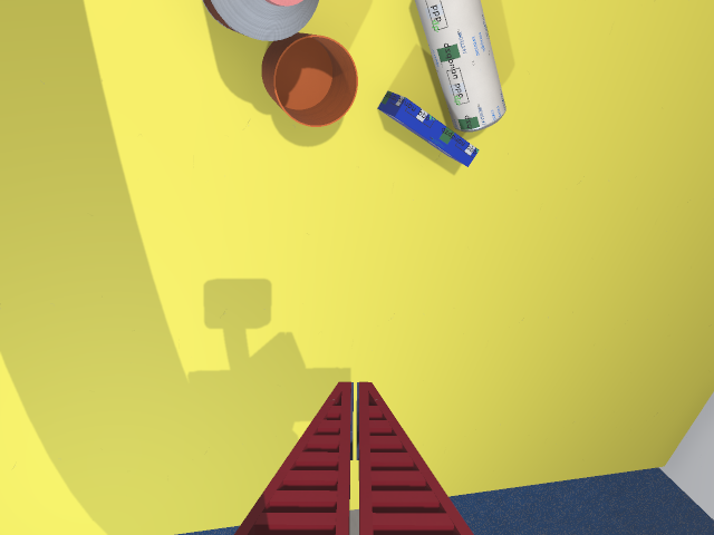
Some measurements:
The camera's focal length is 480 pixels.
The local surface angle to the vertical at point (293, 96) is 90 deg.
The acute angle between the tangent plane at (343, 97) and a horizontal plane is 90 deg.
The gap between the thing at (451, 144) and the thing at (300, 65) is 2.0 inches.
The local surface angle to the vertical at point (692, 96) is 90 deg.
